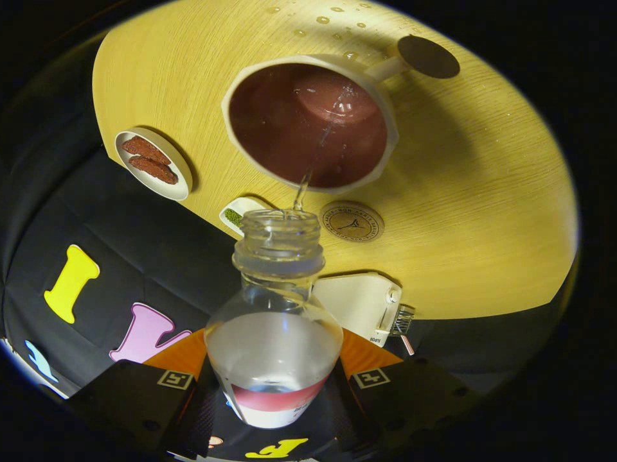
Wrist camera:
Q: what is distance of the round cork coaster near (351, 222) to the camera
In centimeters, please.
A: ~31.5 cm
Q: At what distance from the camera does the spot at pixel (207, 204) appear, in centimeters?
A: ~44.2 cm
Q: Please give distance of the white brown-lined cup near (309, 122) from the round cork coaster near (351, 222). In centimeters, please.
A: ~19.2 cm
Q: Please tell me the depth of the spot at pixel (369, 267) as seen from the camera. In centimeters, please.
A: ~43.4 cm
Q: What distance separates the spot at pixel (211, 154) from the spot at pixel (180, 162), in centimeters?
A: ~6.4 cm
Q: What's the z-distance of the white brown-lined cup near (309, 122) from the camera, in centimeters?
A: ~15.7 cm
